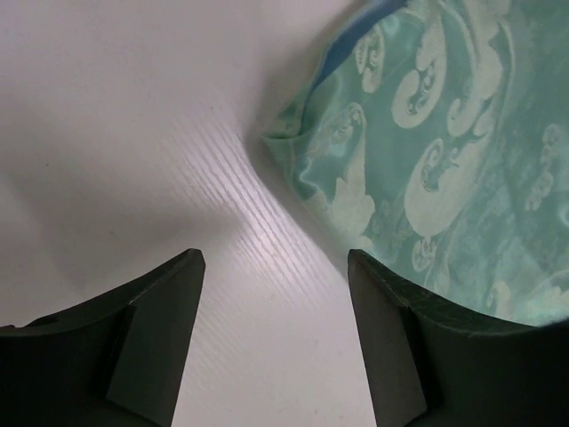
What's the depth of the spot at pixel (373, 45) in this frame in inches? Format: JSON Answer: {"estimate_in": 7.2}
How far away from the viewer does the spot at pixel (447, 40) sit in inches? Format: JSON Answer: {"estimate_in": 9.0}
Distance from the spot at pixel (373, 45) to the spot at pixel (460, 20) in inches? Format: JSON Answer: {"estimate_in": 3.9}
Find the depth of the spot at pixel (115, 278). (in inches) Format: JSON Answer: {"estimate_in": 6.0}
Compare the depth of the spot at pixel (457, 403) and the spot at pixel (159, 175). Which is farther? Format: JSON Answer: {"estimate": "spot at pixel (159, 175)"}
Can you tell how far the spot at pixel (460, 20) is from the camera in inches? Format: JSON Answer: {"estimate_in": 9.2}
Camera distance of the spot at pixel (349, 54) in inches? Format: JSON Answer: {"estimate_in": 6.7}
